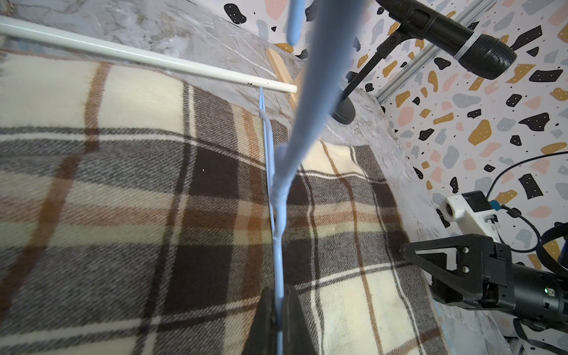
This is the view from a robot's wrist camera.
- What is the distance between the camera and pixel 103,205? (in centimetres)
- The camera is 12.8 centimetres from pixel 103,205.
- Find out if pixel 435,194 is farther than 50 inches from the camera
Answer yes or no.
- No.
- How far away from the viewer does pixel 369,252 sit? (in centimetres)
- The camera is 26.5 centimetres from pixel 369,252.
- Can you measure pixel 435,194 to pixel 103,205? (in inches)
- Close to 29.9 inches.
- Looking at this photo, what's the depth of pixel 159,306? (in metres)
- It's roughly 0.125 metres from the lens.
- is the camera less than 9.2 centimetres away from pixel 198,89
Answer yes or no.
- No.
